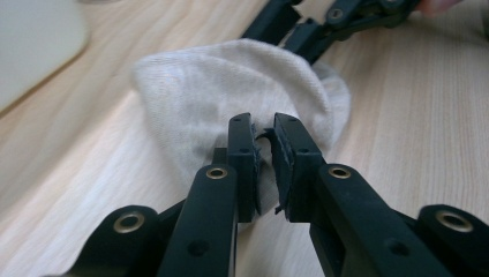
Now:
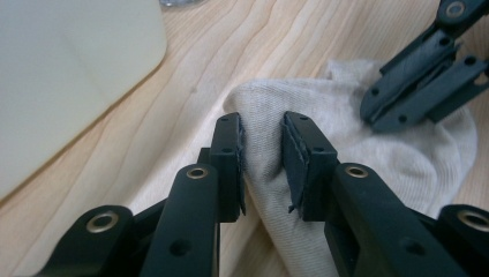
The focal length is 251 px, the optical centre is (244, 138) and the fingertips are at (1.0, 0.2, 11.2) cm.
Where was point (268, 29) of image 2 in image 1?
[188, 19]
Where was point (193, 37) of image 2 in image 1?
[117, 26]
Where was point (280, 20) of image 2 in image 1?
[200, 11]
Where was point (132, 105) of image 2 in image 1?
[54, 88]
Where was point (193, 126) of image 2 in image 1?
[113, 104]
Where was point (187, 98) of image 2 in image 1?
[109, 81]
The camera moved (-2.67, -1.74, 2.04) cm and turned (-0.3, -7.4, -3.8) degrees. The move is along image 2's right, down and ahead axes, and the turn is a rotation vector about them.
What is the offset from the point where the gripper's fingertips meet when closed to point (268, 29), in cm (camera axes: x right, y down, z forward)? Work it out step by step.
Match in image 1: (188, 19)
Lens distortion: small
Without the rotation = (188, 19) rotated by (0.3, 7.4, 3.8) degrees = (229, 17)
Disparity in x = 229 − 268 = -39 px
Pixels from centre = 229 − 244 = -15 px
Depth = (focal length × move right − pixels from centre × move ahead) ÷ disparity = (251 × (-2.67) − (-15) × 2.04) ÷ (-39) = (-670.17 − (-30.6)) ÷ (-39) = -639.57 ÷ (-39) = 16.4 cm
Right of the camera = (x − centre x) × depth ÷ focal length = (268 − 244) × 16.4 ÷ 251 = 1.6 cm
Down from the camera = (y − centre y) × depth ÷ focal length = (29 − 138) × 16.4 ÷ 251 = -7.1 cm
Offset = (right, down, depth) − fingertips = (1.6, -7.1, 16.4) − (1.0, 0.2, 11.2) = (0.6, -7.3, 5.2) cm
Between the fingers? no
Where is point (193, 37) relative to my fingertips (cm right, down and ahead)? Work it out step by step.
Match in image 1: (117, 26)
Lens distortion: small
Without the rotation = (117, 26) rotated by (0.3, 7.4, 3.8) degrees = (162, 24)
Disparity in x = 162 − 193 = -31 px
Pixels from centre = 162 − 244 = -82 px
Depth = (focal length × move right − pixels from centre × move ahead) ÷ disparity = (251 × (-2.67) − (-82) × 2.04) ÷ (-31) = (-670.17 − (-167.28)) ÷ (-31) = -502.89 ÷ (-31) = 16.2 cm
Right of the camera = (x − centre x) × depth ÷ focal length = (193 − 244) × 16.2 ÷ 251 = -3.3 cm
Down from the camera = (y − centre y) × depth ÷ focal length = (37 − 138) × 16.2 ÷ 251 = -6.5 cm
Offset = (right, down, depth) − fingertips = (-3.3, -6.5, 16.2) − (1.0, 0.2, 11.2) = (-4.3, -6.7, 5.0) cm
Between the fingers? no
